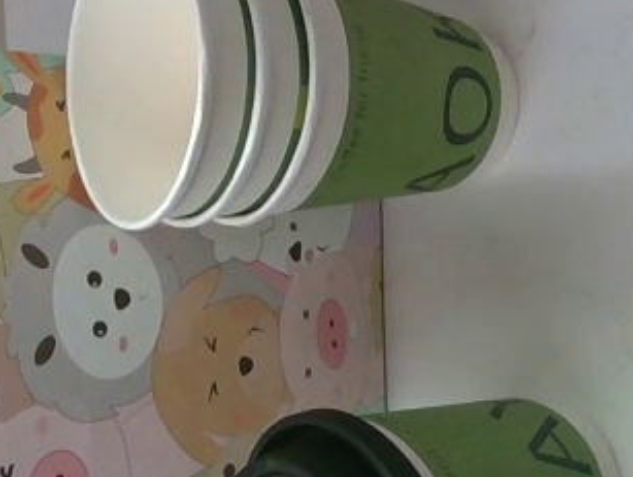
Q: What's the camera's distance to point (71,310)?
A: 26.4 cm or so.
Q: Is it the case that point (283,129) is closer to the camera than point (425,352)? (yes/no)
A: yes
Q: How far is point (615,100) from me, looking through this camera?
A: About 27.4 cm from the camera.
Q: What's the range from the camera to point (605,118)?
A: I'd estimate 27.7 cm.
